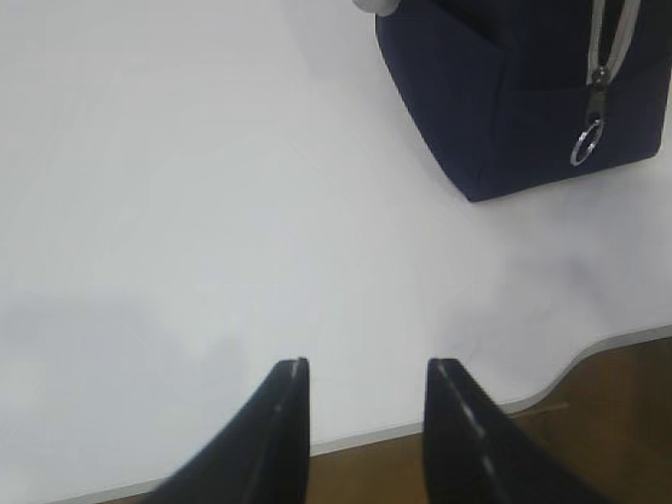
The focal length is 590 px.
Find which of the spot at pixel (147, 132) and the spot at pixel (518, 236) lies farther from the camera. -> spot at pixel (147, 132)
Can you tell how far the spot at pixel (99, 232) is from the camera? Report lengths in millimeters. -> 438
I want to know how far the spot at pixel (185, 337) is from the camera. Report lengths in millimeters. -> 381
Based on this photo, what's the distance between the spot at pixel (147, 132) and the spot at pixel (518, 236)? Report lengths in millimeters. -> 307
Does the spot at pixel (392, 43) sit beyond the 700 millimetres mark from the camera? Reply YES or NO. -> NO
